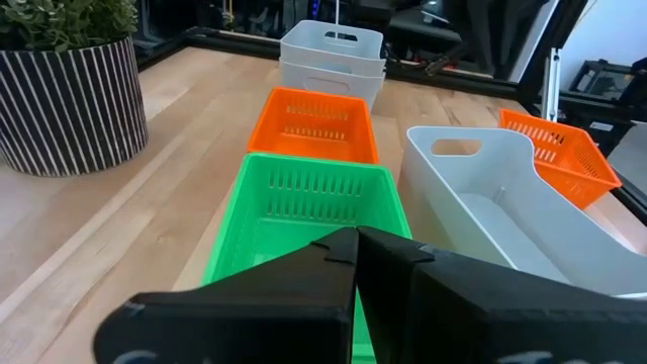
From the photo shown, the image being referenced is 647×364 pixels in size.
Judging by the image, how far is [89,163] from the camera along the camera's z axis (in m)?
0.320

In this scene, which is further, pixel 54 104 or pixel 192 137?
pixel 192 137

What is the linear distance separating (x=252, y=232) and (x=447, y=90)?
1.940 ft

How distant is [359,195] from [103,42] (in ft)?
0.859

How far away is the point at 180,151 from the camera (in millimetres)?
385

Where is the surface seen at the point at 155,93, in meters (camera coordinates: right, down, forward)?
(-0.260, -0.140, 0.494)

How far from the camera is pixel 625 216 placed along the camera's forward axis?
1.319ft

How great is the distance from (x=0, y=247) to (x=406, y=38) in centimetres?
93.8

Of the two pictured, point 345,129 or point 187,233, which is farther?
point 345,129

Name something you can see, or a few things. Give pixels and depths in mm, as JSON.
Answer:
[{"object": "green basket", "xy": [302, 211], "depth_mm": 295}]

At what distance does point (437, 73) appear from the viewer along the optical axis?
2.320 feet

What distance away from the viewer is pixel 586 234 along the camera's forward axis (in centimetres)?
27.6

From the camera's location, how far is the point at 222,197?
0.330 m

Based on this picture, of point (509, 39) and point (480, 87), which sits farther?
point (480, 87)

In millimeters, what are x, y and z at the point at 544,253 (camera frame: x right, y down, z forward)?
(213, 66, 317)

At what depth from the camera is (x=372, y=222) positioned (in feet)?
0.896

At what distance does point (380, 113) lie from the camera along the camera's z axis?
1.808ft

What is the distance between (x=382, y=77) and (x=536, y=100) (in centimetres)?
42.6
